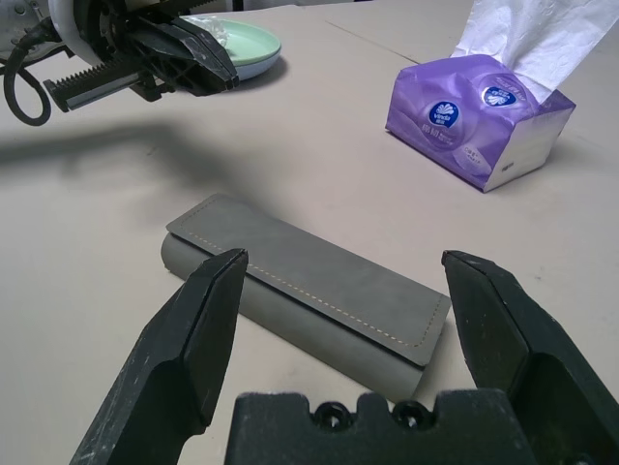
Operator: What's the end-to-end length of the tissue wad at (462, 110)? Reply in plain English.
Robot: around 146 millimeters
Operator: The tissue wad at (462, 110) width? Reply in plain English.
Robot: 89 millimeters wide.
